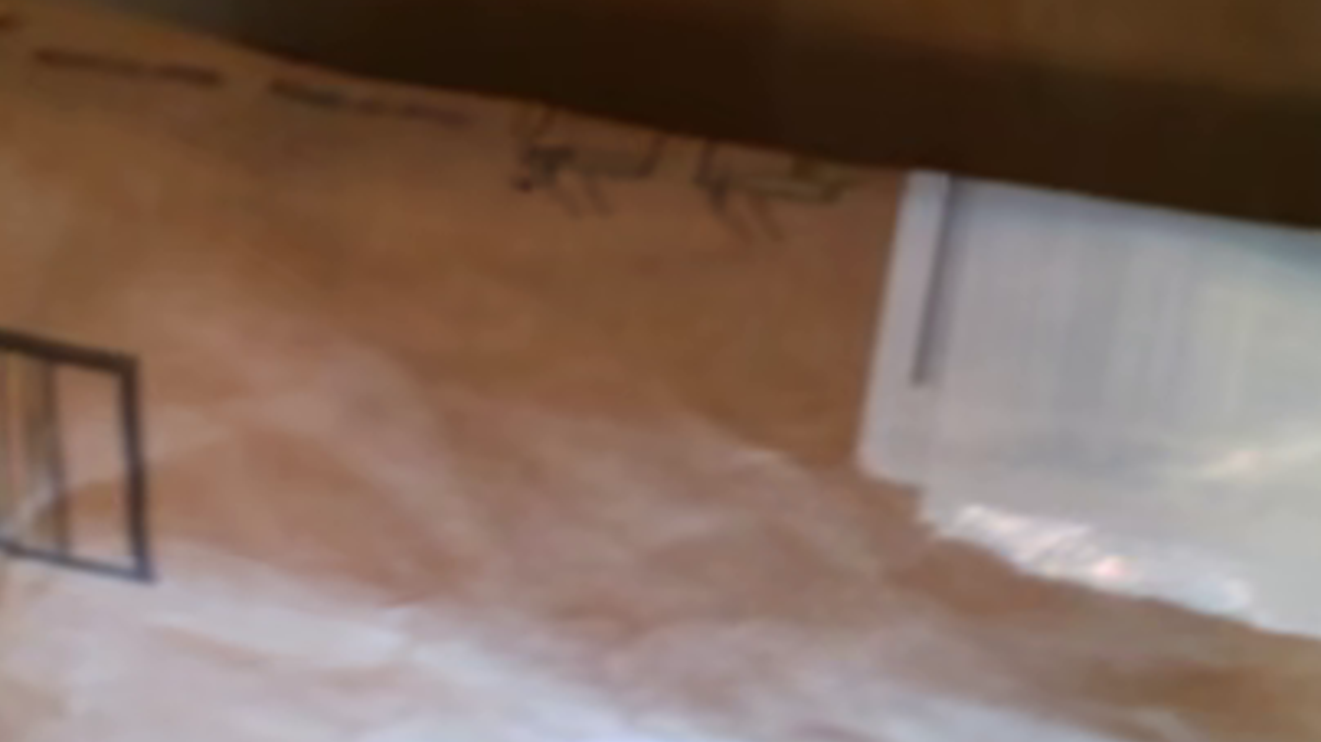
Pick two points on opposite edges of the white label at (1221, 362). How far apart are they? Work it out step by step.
Actual size ≈ 4.5 cm
Edge pixels: (1190, 606), (1239, 224)
Size in the image = √((1239 - 1190)² + (606 - 224)²) = 385 px
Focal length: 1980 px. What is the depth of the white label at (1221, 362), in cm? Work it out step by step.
Depth = focal length × actual size / size in the image = 1980 × 4.5 / 385 = 23.1 cm
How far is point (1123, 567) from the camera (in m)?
0.234
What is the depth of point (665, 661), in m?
0.262
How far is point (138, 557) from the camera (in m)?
0.284
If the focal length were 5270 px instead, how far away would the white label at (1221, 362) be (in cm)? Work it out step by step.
Depth = focal length × actual size / size in the image = 5270 × 4.5 / 385 = 61.6 cm
